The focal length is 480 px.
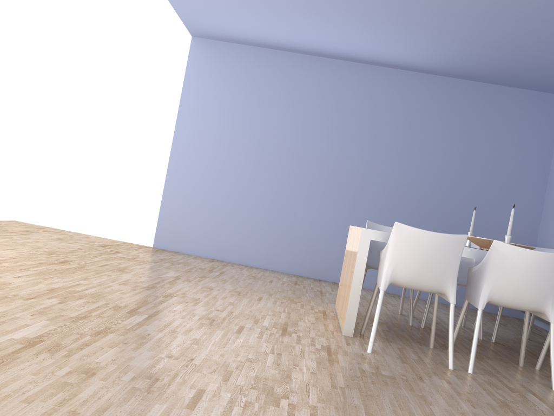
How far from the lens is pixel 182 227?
6005 millimetres

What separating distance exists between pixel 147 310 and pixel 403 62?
4215 mm

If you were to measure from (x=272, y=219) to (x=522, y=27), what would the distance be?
3.28m

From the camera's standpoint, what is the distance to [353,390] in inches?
84.2

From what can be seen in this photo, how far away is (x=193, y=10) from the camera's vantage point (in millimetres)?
5194

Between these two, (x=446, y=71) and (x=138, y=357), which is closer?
(x=138, y=357)

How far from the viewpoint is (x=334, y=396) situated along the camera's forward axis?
202 cm

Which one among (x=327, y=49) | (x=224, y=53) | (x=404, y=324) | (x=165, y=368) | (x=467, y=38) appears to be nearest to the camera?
(x=165, y=368)

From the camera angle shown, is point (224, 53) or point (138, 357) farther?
point (224, 53)

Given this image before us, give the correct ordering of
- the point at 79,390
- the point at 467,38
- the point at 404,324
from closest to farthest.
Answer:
the point at 79,390
the point at 404,324
the point at 467,38

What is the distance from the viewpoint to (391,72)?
586cm

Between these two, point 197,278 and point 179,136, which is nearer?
point 197,278

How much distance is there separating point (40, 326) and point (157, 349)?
55 centimetres

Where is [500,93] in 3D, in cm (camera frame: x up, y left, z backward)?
(137, -268, -576)

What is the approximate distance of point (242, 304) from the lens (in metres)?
3.54

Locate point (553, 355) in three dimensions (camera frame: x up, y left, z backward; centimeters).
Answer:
(-86, -162, -281)

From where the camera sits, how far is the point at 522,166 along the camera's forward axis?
5.72 m

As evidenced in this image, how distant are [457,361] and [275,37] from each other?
13.2 feet

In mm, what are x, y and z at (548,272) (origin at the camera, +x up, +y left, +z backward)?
(-380, -1596, -2817)

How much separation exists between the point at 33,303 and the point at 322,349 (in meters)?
1.60

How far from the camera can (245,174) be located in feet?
19.6

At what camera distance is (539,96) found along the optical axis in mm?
5727

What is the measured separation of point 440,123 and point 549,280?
3329 mm
